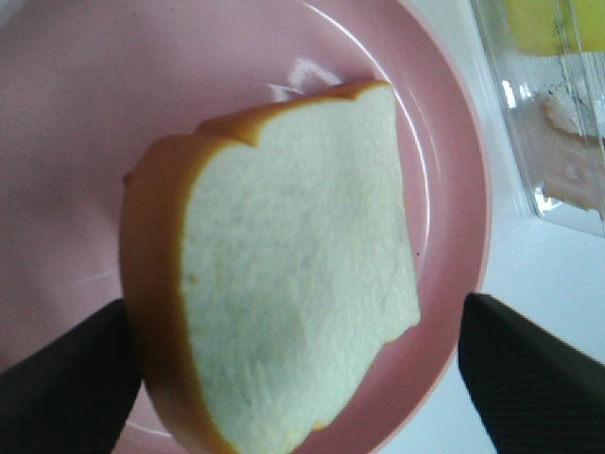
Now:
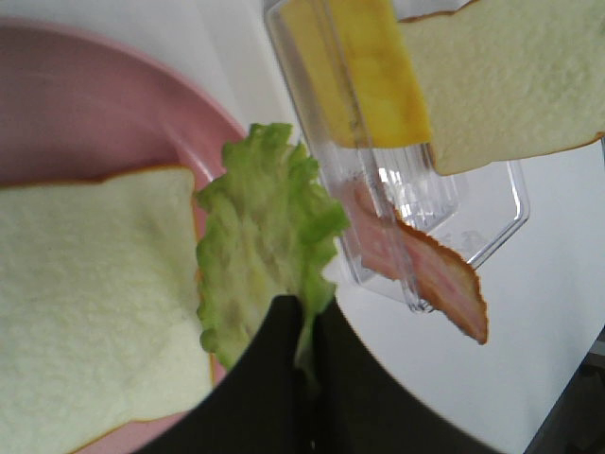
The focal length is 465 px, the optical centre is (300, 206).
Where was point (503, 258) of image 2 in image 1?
out of view
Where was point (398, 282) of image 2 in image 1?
[594, 212]
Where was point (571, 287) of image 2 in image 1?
out of view
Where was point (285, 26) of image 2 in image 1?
out of view
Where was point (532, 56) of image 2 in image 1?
out of view
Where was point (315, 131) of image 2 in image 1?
[499, 41]
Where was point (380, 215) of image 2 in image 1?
[583, 133]
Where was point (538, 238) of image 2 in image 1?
out of view
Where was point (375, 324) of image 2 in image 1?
[550, 260]
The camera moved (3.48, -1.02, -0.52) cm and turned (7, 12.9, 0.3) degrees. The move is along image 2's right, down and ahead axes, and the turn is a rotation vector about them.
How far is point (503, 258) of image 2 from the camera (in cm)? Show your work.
Match in image 1: out of view, so can't triangulate
Depth ≈ 41.0 cm
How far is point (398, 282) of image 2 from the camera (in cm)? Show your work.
Match in image 1: (594, 212)
Lens distortion: small
With the camera's turn undone = (594, 212) rotated by (-7, -12.9, -0.3) degrees = (466, 265)
Disparity in x = 466 − 398 = 68 px
Pixels from centre = 466 − 300 = 166 px
Depth = (focal length × move right − pixels from centre × move ahead) ÷ disparity = (465 × 3.48 − 166 × (-0.52)) ÷ 68 = (1618.2 − (-86.32)) ÷ 68 = 1704.52 ÷ 68 = 25.1 cm
